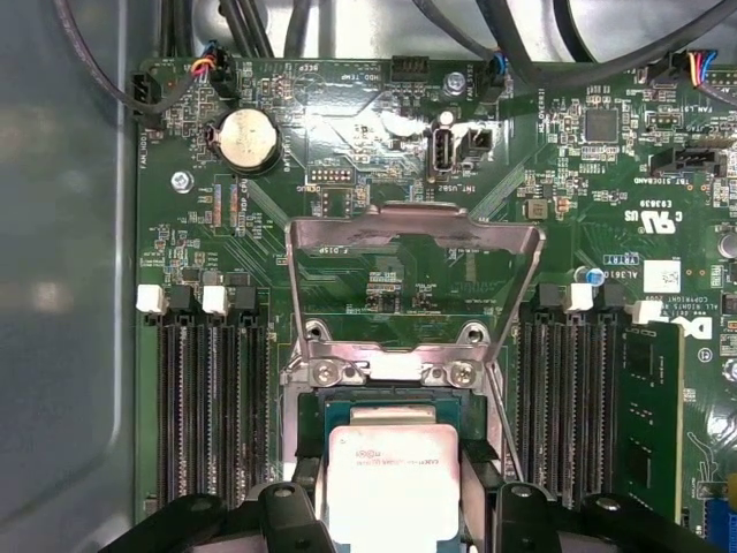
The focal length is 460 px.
(1) I'd like the distance from the camera to the point at (12, 332).
Solution: It's 11 cm away.
(2) Along the viewing direction, how far away is the point at (232, 283)?
Solution: I'd estimate 16 cm.
(3) Of the point at (166, 513) and the point at (407, 107), which has the smaller depth?
Solution: The point at (166, 513) is nearer.
(4) How much distance separates the camera from the point at (584, 423)?
Solution: About 16 cm from the camera.
(5) The point at (192, 290) is how far from the point at (232, 283)?
Solution: Looks like 2 cm.
(6) Straight-line distance, the point at (584, 423) to the point at (12, 332)?
Solution: I'd say 17 cm.
(7) What's the depth to the point at (473, 263)?
Solution: Maybe 16 cm.
